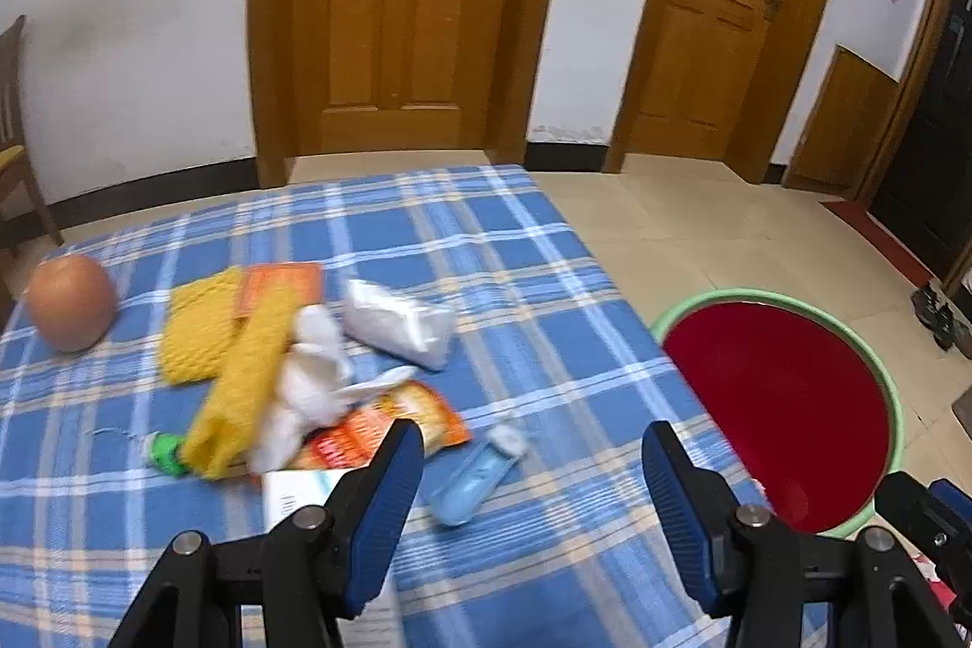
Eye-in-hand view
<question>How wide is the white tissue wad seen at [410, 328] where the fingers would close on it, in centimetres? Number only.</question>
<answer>3</answer>
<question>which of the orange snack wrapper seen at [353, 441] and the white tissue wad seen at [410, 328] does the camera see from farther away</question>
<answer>white tissue wad</answer>
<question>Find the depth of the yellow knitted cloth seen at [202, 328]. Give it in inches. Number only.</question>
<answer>9</answer>
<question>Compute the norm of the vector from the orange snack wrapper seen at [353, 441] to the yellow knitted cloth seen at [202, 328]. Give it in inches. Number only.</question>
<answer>5</answer>
